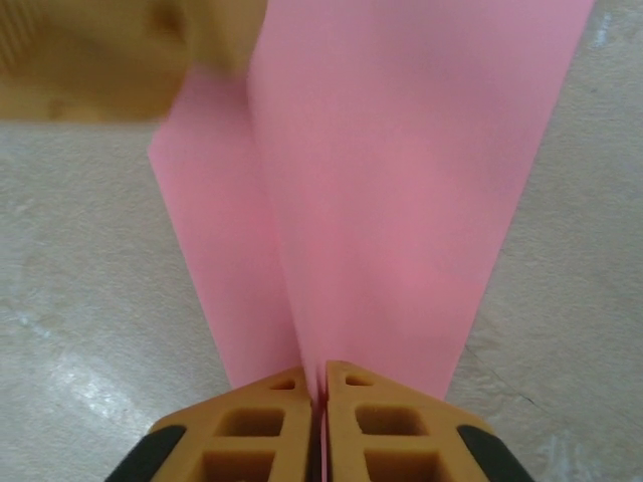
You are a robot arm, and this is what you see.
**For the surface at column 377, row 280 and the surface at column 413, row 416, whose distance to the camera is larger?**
The surface at column 377, row 280.

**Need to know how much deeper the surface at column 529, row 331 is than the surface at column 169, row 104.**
3.6 cm.

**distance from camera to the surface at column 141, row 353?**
10.2 cm.

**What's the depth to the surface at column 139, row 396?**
10.0 cm.

